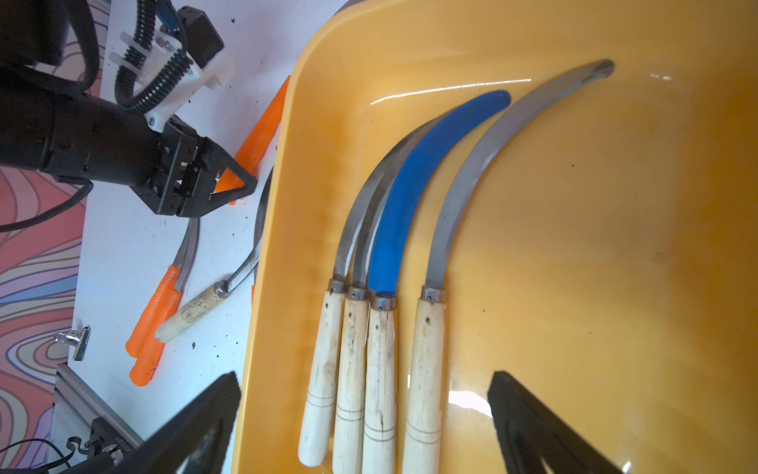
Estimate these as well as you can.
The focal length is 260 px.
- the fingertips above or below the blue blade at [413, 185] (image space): Below.
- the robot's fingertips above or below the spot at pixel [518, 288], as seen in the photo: Below.
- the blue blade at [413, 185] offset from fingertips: 0.034 m right, 0.030 m up, 0.137 m forward.
